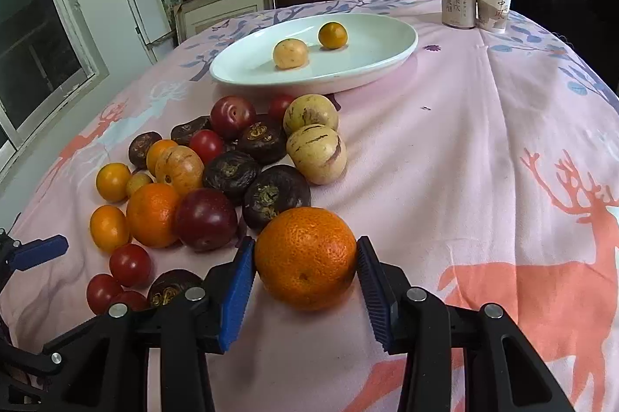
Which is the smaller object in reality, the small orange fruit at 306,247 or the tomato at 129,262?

the tomato

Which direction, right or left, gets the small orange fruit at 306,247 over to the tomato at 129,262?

left

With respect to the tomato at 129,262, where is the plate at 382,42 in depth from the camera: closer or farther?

farther

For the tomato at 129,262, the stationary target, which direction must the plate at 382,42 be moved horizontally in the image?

left

